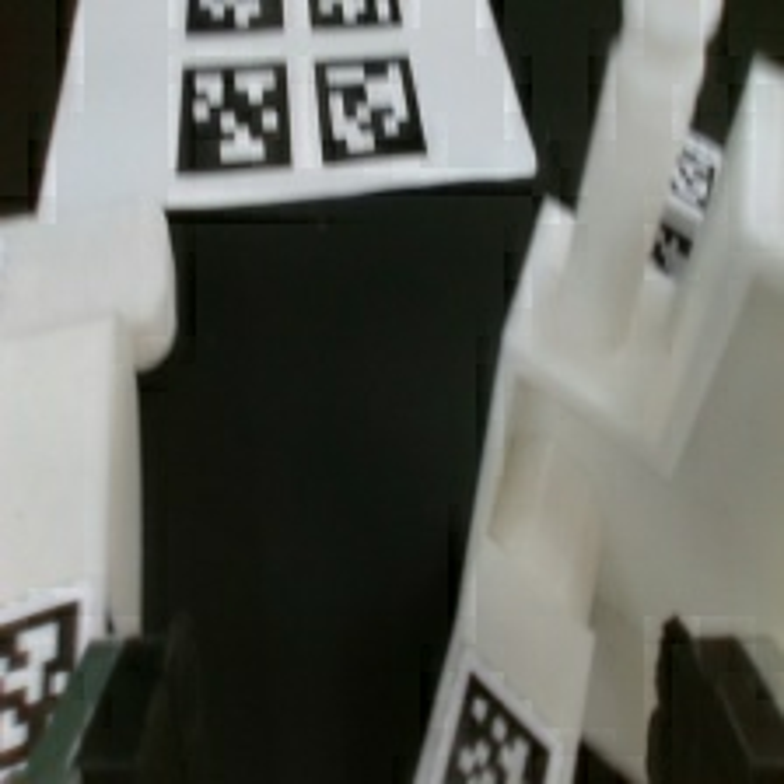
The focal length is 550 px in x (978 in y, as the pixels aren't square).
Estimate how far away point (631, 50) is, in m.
0.092
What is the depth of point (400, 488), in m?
0.180
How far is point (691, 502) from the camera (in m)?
0.127
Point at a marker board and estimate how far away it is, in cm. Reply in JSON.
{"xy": [299, 99], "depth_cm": 25.7}
